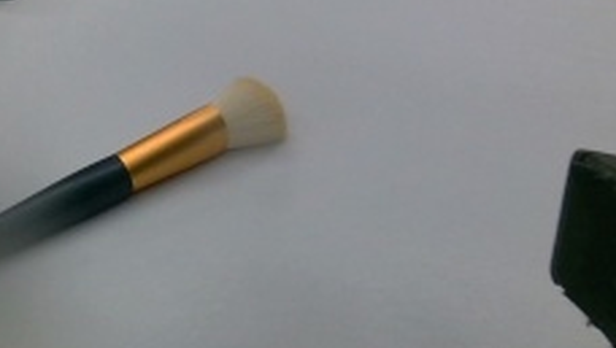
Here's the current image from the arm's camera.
Q1. What's the depth of the spot at pixel (420, 265) in this frame? (Unit: m) Roughly is fine. Leave out the unit.
A1. 0.21

Q2. From the camera's point of view, is the spot at pixel (520, 287) or the spot at pixel (614, 4) farther away?
A2. spot at pixel (614, 4)

Q3. In the actual world, the spot at pixel (133, 103) is how far from the spot at pixel (371, 33)? (Unit: m) Roughly is fine. Leave out the unit.
A3. 0.15

Q4. Can you tell how far the spot at pixel (133, 103) is from the camera? (Unit: m) Roughly is fine. Leave out the unit.
A4. 0.27

